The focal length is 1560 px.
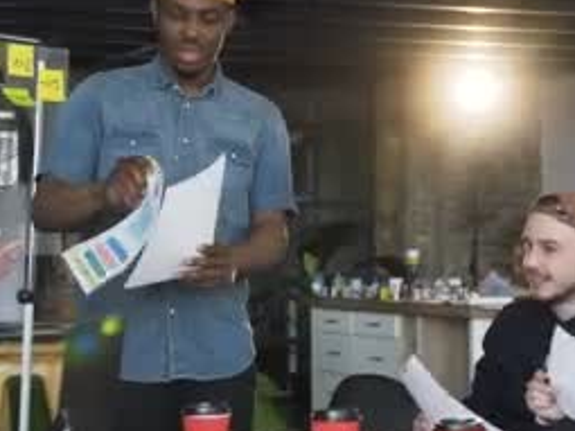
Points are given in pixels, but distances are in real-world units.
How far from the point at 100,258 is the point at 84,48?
5997 millimetres

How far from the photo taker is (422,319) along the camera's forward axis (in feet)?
27.7

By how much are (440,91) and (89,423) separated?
8.06 m

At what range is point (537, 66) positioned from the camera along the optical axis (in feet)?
32.1

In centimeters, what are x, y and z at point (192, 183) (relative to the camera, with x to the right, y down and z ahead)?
(-19, -6, 312)

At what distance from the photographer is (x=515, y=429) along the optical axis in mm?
3145

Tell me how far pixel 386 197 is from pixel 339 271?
2.42 ft

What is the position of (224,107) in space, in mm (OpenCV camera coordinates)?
(-139, -238, 3447)

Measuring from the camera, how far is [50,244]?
8272mm

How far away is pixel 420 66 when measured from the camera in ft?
32.5

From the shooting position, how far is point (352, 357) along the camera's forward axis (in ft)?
29.8

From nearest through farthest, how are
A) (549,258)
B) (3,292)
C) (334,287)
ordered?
(549,258) < (3,292) < (334,287)

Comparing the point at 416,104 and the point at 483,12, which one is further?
the point at 416,104

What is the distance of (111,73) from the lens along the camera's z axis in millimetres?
3416

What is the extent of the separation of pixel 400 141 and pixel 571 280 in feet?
24.6

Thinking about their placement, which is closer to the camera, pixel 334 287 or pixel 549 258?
pixel 549 258

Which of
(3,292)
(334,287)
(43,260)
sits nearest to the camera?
(3,292)

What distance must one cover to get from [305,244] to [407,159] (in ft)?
3.06

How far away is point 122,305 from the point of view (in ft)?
10.8

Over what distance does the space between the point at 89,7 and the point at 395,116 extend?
3959 mm

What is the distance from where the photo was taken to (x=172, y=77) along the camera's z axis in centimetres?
341

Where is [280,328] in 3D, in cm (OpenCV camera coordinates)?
(-5, 75, 1047)
